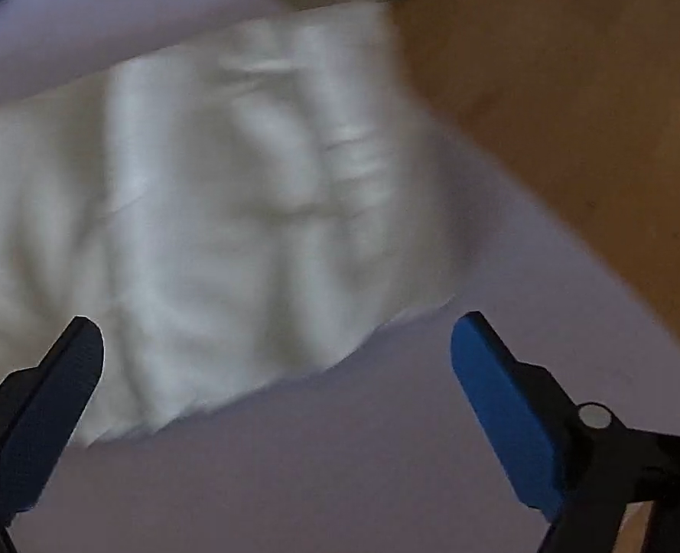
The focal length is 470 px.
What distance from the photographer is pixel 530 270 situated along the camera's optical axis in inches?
7.45

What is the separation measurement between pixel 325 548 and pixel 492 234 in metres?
0.14

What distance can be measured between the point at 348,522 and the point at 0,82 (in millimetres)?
288

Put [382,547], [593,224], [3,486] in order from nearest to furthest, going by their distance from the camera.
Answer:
[3,486] → [382,547] → [593,224]

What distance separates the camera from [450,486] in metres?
0.17

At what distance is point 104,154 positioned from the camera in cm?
18.5

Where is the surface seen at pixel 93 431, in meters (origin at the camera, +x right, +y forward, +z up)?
(-0.092, 0.161, -0.064)

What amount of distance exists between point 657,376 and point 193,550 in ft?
0.69

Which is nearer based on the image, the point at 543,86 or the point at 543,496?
the point at 543,496

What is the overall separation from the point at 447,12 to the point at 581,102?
0.47m

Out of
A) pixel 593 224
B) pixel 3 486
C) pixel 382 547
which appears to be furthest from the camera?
pixel 593 224

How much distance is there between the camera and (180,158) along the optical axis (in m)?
0.18

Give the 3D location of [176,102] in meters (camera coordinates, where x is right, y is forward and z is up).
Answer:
(-0.070, 0.185, 0.074)

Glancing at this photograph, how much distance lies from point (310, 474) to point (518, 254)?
0.399ft

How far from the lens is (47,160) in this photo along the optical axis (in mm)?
185

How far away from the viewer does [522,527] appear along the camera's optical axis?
170 mm

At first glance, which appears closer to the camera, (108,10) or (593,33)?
(108,10)

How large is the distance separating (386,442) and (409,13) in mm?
1326

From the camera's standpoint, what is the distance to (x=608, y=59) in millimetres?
1181

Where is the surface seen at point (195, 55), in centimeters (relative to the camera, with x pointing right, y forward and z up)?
(-6.4, 19.0, 9.9)

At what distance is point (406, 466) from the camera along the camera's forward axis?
0.575 ft

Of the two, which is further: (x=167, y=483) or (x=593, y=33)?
(x=593, y=33)

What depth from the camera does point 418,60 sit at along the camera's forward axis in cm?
117.7
